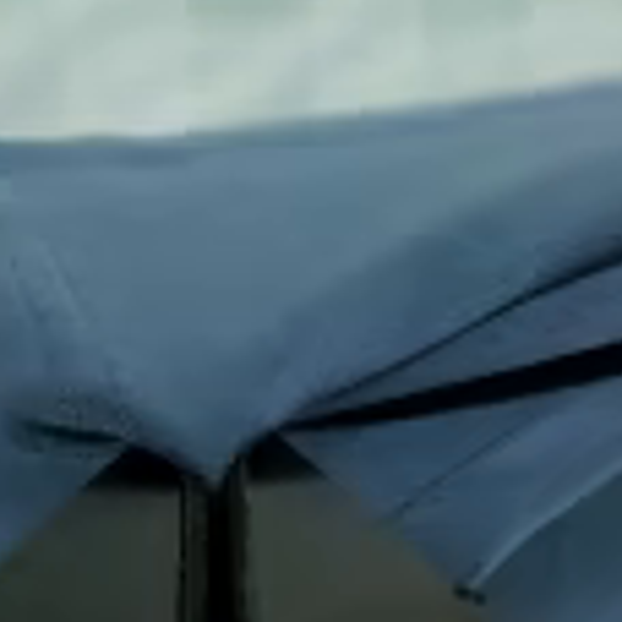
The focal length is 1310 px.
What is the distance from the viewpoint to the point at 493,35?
0.401 m

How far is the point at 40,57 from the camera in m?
0.341

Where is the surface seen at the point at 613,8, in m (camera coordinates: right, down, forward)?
(0.096, -0.096, 0.419)

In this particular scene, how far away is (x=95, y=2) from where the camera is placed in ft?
1.135

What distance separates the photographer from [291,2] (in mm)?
370

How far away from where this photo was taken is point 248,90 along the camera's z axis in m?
0.368

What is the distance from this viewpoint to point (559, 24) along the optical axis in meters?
0.411

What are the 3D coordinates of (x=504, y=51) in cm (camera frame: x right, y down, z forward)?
(5.9, -8.0, 40.4)

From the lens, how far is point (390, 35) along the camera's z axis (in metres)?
0.386

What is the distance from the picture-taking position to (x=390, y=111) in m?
0.389

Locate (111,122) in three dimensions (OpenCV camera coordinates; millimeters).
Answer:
(-54, -51, 352)

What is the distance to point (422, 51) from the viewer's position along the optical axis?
15.41 inches
